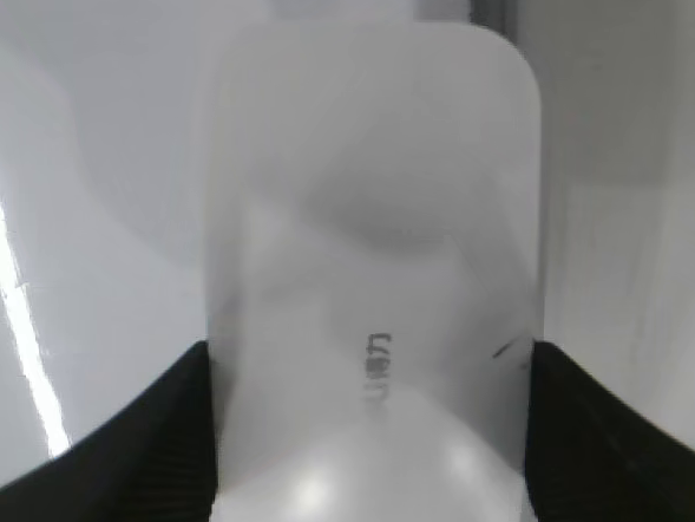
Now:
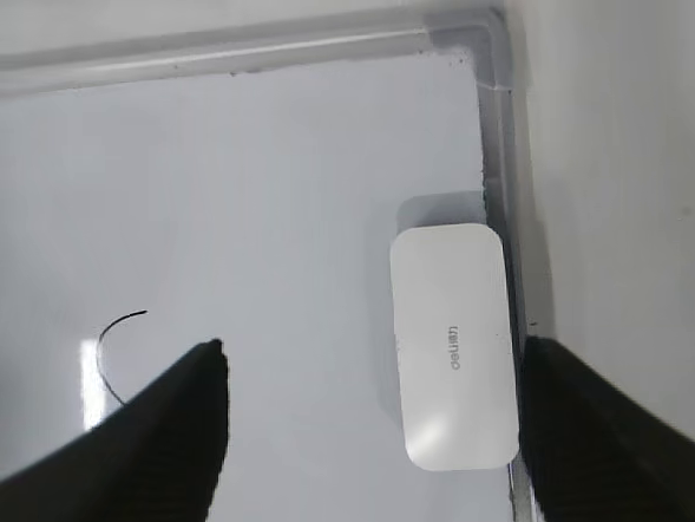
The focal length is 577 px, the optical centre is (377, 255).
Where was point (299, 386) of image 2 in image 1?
[125, 311]
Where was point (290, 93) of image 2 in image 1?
out of view
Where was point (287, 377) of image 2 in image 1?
[101, 297]
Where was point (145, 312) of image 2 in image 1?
out of view
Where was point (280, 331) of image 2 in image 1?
[75, 221]
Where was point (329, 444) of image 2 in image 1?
hidden
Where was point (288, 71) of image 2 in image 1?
out of view
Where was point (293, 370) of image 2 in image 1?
[110, 286]
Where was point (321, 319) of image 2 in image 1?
[151, 201]
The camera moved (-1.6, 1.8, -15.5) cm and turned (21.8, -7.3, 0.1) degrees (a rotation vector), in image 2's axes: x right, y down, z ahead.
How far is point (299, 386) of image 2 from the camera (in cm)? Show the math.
In image 1: (125, 311)
Lens distortion: small
Corrected for the turn = (125, 311) rotated by (-21.8, 7.3, -0.1) degrees = (186, 545)
Shift in y = 545 - 386 = 159 px
Pixels from centre = 545 - 255 = 290 px
Depth = (focal length * move down - pixels from centre * move ahead) / shift = (577 * 1.8 - 290 * (-15.5)) / 159 = (1038.6 - (-4495)) / 159 = 5533.6 / 159 = 34.8 cm
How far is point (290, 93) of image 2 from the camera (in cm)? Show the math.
In image 1: out of view, so can't triangulate
Estimated depth ~ 35.0 cm
